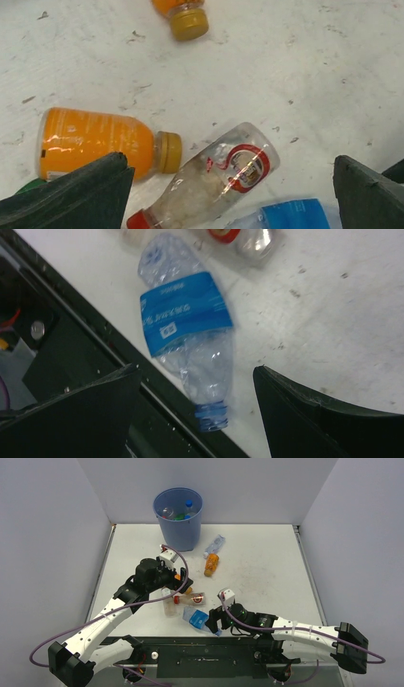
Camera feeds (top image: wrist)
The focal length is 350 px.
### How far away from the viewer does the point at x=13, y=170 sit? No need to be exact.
Close to 0.34 meters.

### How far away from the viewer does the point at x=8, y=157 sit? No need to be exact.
Close to 0.34 meters.

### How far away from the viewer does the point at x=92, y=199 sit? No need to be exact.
Close to 0.12 meters.

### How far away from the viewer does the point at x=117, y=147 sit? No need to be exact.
Close to 0.30 meters.

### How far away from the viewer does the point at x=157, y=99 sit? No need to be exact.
Close to 0.38 meters.

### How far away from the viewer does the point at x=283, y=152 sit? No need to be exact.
Close to 0.38 meters.

